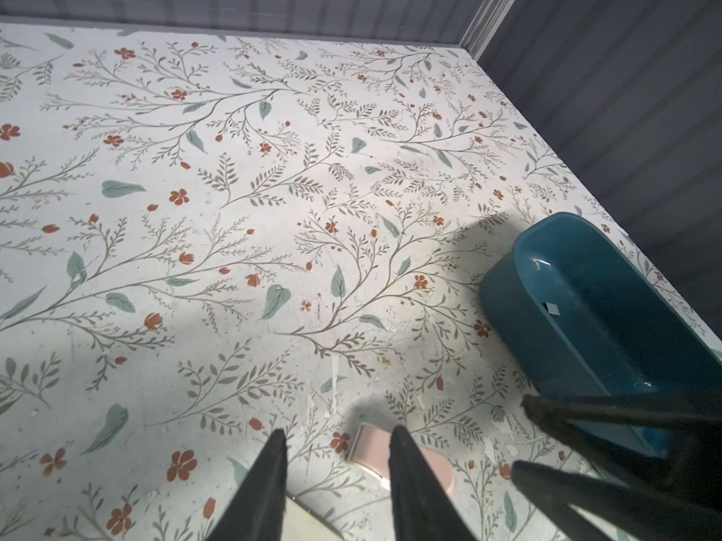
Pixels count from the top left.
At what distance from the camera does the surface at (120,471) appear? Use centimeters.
About 17.0 centimeters.
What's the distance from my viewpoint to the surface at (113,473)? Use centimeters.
About 16.9 centimeters.
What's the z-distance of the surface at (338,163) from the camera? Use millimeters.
About 356 millimeters.
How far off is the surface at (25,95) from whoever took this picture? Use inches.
About 9.9 inches.
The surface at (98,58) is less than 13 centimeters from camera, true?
Nope.
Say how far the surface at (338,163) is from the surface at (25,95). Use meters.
About 0.297 meters.
